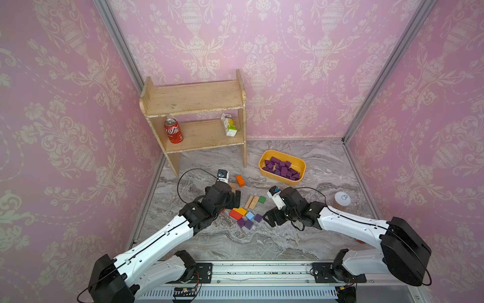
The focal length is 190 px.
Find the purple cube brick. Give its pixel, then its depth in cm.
(248, 224), 86.2 cm
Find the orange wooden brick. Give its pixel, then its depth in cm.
(241, 183), 99.9 cm
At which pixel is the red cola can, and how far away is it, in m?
(172, 128), 0.839 m
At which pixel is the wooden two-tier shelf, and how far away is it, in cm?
(189, 117), 113.3 cm
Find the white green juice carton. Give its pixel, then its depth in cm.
(230, 129), 90.6 cm
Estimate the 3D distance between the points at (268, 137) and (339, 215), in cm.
78.5
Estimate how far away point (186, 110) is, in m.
0.738
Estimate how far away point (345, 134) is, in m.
1.234
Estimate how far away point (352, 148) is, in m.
1.208
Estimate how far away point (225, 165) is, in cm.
110.4
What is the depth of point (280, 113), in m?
1.107
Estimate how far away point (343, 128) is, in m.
1.193
